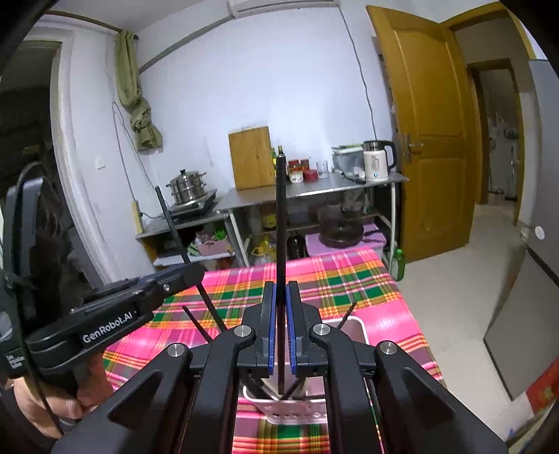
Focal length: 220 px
> For this image, is the camera closer to the surface at column 408, row 193 or not, when compared with the surface at column 362, row 335?
no
> Tell me the distance between the camera and the surface at column 434, row 202. (Unit: m)
Roughly 1.26 m.
> What's the camera depth reading for the surface at column 424, row 214 (m)?
It's about 1.30 m away.
> Is the surface at column 438, row 236 nearer the camera than the surface at column 101, row 277 is?
no
> Camera distance of the surface at column 227, row 71 (m)?
1.26 m from the camera.
